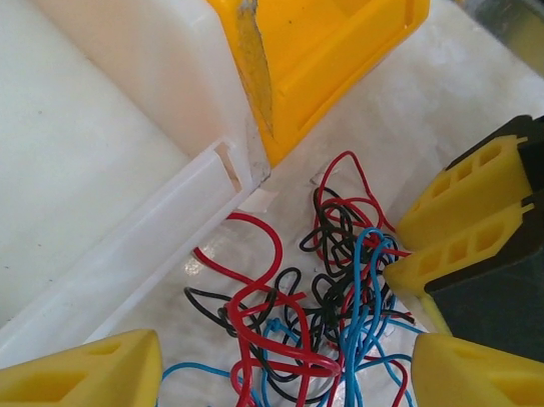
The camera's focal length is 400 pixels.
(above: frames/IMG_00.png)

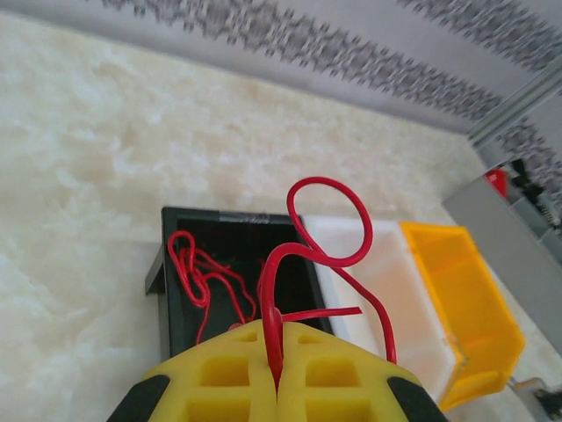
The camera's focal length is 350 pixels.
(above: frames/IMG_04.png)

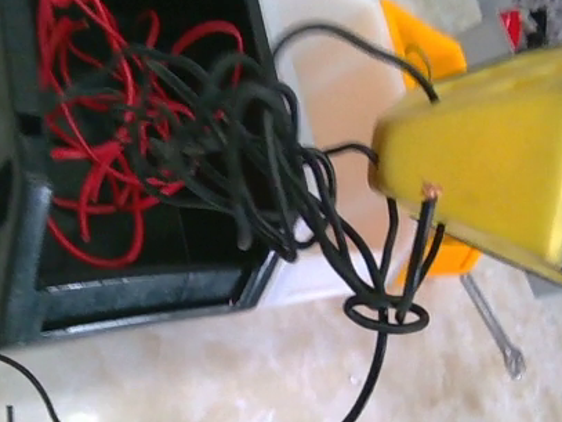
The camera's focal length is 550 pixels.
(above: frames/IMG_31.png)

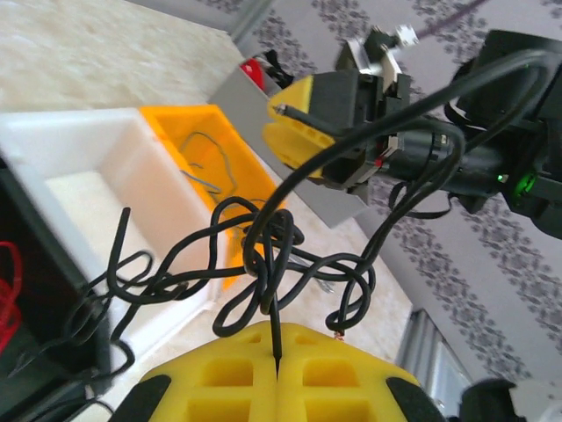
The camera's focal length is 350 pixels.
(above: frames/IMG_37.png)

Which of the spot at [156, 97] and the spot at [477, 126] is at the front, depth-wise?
spot at [477, 126]

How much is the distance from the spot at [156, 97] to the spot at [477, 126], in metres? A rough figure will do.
0.38

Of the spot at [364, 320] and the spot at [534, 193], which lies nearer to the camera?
spot at [534, 193]

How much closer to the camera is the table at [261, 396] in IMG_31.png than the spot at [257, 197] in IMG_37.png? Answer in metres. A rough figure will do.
0.12

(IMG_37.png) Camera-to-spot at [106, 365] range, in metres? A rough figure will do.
0.21

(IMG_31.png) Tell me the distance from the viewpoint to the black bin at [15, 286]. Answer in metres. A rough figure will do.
0.16

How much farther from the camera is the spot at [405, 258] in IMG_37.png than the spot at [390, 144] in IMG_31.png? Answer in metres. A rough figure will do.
0.61

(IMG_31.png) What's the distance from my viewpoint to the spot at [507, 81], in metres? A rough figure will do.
0.12

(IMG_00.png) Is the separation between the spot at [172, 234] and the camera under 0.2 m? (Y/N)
Y

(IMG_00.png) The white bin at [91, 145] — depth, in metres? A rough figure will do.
0.16

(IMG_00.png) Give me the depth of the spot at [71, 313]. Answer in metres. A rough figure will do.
0.11

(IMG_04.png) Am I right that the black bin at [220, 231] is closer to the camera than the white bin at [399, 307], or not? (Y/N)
Y

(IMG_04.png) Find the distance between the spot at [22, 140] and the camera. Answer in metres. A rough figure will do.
0.31

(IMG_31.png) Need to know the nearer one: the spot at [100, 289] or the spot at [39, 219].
spot at [39, 219]

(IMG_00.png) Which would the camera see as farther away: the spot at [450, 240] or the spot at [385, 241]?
spot at [385, 241]

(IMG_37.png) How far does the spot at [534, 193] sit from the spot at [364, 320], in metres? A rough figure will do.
0.35

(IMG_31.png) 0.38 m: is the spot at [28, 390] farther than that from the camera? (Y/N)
N

